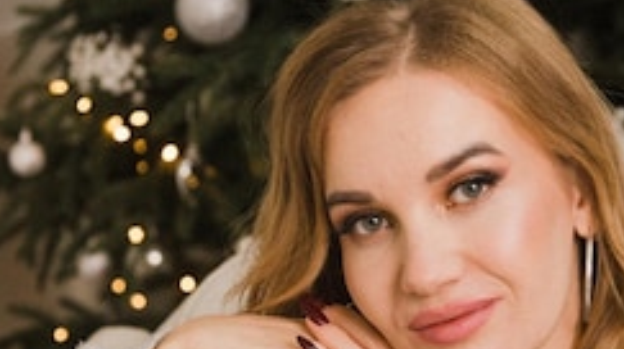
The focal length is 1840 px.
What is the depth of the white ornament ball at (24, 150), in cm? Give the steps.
Opposite edges: (24, 127), (24, 178)
Real size ≈ 7.8 cm
Apparent size = 178 - 127 = 51 px
Depth = focal length * real size / apparent size = 1840 * 7.8 / 51 = 281.4 cm
